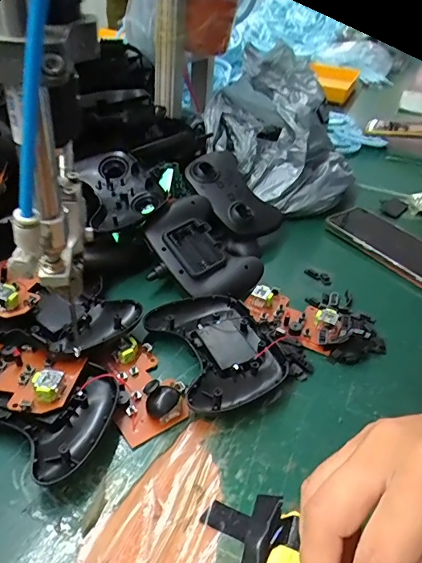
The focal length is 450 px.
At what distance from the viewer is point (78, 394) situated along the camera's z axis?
0.327 m

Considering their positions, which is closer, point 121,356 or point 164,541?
point 164,541

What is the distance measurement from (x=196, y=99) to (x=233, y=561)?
2.196 feet

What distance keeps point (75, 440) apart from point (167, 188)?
286 mm

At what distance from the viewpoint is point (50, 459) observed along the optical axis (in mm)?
296

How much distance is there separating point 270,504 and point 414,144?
693 millimetres

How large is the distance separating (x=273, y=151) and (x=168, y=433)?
1.341ft

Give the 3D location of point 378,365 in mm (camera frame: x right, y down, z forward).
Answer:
(145, 73, 391)

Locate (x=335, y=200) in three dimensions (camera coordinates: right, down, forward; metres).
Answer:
(0.164, -0.106, 0.591)

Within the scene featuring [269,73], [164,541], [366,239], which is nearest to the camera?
[164,541]

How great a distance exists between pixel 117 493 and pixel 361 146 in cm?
65.6

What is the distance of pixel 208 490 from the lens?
29.2 cm

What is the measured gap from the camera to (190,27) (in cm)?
59.2

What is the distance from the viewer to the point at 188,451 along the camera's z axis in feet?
1.027

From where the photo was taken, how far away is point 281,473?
0.304 metres

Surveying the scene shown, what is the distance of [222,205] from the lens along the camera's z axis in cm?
49.7

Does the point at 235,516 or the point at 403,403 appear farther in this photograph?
the point at 403,403

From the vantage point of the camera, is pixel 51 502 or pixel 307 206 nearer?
pixel 51 502

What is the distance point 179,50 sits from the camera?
1.943ft

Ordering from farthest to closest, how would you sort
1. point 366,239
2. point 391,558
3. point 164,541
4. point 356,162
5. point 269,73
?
point 356,162 → point 269,73 → point 366,239 → point 164,541 → point 391,558

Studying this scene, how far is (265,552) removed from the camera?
26.0cm

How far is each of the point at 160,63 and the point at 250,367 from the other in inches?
17.63

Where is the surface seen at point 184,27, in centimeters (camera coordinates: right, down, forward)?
(-3.5, -33.2, 58.9)
